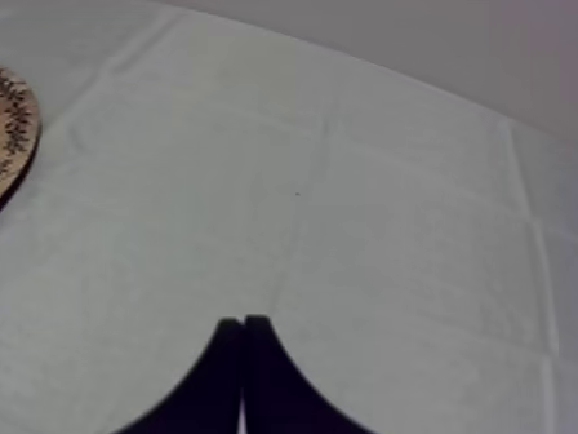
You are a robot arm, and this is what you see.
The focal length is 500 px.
For this image, determine the depth of pixel <190, 165>. Answer: 15.6 in.
camera to pixel <176, 198> longer than camera to pixel <212, 309>? Return a boolean. Answer: True
What is the distance between the camera and pixel <270, 433>? Answer: 2.6 in.
What distance separates pixel <551, 138> from the camera? Answer: 23.9 in.
